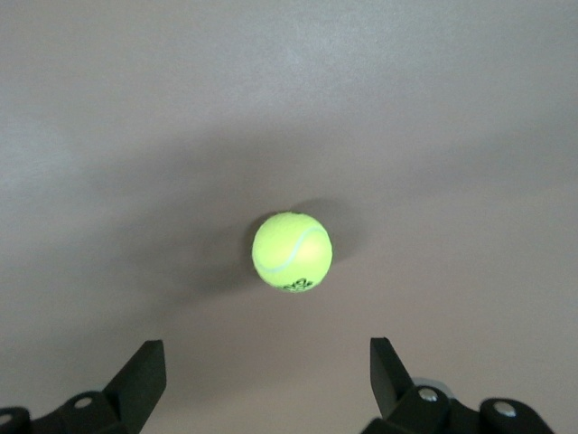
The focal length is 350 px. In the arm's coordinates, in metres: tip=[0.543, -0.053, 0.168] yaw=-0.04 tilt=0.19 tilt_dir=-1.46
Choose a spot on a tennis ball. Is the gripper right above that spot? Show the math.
Tennis ball: pixel (292, 255)
Spot straight below the gripper: (271, 245)
Offset right in the picture: about 0.016 m
Offset up in the picture: about -0.005 m
Picture right, in the arm's axes = (cos(yaw), sin(yaw)) = (cos(-0.04), sin(-0.04)) = (0.999, -0.040)
Picture up, in the arm's axes = (-sin(yaw), cos(yaw)) = (0.040, 0.999)
Move = offset right * picture right + offset up * picture up = 0.016 * (0.999, -0.040) + (-0.005) * (0.040, 0.999) = (0.016, -0.006) m
Goal = tip + move = (0.543, -0.053) + (0.016, -0.006) = (0.559, -0.059) m
Distance to move = sqrt(0.016^2 + (-0.006)^2) = 0.017 m
Lined up (within 0.02 m)? 0.017 < 0.02, so yes
